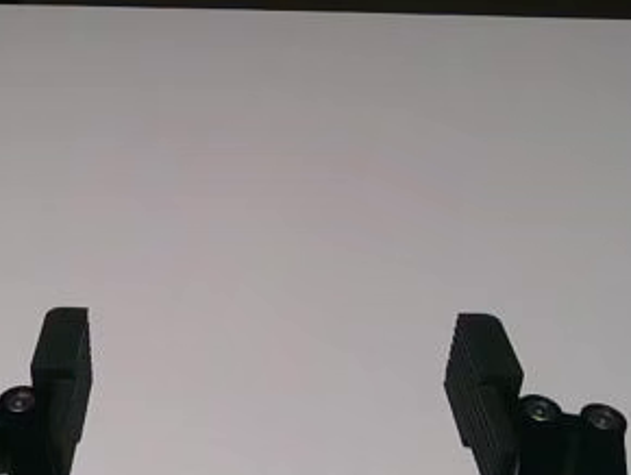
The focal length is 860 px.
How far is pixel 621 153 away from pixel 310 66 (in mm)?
130

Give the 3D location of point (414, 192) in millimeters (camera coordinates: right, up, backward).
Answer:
(35, 16, -318)

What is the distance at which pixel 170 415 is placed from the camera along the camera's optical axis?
0.26 m

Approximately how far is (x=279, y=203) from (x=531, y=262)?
3.58 inches

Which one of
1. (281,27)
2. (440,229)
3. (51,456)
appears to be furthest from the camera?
(281,27)

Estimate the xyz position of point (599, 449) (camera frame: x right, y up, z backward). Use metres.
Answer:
(0.046, -0.035, -0.147)

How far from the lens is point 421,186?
32.0 cm

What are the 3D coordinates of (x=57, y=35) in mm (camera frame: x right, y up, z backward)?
(-125, 98, -404)

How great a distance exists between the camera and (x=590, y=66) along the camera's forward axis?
35.4 cm

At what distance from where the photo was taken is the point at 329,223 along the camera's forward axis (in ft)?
1.02

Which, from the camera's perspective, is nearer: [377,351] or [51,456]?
[51,456]

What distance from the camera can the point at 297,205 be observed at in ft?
1.04

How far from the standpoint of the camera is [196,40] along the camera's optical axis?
39.1 centimetres

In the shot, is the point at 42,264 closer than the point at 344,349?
No

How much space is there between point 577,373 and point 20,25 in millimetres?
306

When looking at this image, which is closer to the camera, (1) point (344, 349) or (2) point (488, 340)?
(2) point (488, 340)

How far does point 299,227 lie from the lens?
0.31m

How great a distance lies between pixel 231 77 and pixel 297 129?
0.05 m

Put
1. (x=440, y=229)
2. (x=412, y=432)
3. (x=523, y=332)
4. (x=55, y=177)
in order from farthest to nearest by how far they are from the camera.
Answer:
(x=55, y=177)
(x=440, y=229)
(x=523, y=332)
(x=412, y=432)

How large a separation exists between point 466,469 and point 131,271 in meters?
0.13

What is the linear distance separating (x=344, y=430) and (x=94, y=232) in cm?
12.5

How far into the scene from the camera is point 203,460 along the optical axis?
0.832ft

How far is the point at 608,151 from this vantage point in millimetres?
324
